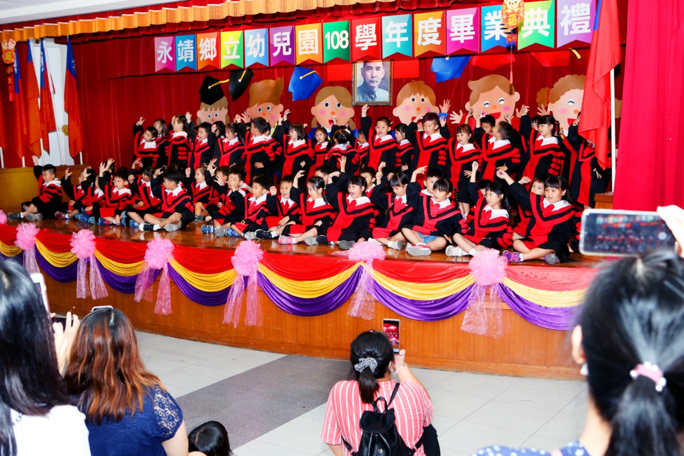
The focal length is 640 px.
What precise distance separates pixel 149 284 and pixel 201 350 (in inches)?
33.5

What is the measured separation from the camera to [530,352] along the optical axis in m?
4.49

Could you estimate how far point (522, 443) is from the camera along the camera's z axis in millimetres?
3475

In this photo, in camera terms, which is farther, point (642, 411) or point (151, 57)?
point (151, 57)

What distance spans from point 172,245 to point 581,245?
190 inches

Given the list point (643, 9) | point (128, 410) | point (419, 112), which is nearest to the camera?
point (128, 410)

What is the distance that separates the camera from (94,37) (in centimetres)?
983

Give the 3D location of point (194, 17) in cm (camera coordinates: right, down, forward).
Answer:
(-155, -222, 679)

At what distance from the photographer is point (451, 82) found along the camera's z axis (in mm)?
8125

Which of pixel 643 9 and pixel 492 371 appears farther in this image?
pixel 492 371

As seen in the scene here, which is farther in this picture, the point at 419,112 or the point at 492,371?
the point at 419,112

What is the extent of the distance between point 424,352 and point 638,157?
2041 mm

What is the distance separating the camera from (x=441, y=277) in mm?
4590

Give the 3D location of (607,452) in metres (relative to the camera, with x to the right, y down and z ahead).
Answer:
(0.36, 0.31, 0.88)

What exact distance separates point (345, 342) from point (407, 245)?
97 centimetres

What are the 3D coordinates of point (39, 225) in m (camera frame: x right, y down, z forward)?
(-3.53, -0.03, 7.51)

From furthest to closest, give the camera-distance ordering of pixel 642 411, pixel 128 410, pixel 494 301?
pixel 494 301 → pixel 128 410 → pixel 642 411

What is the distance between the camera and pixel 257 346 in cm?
537

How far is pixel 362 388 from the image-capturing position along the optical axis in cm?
212

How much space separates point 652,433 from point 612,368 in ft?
0.30

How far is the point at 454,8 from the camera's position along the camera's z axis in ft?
23.8

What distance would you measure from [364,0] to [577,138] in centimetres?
262

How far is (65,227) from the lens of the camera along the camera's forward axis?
7156mm
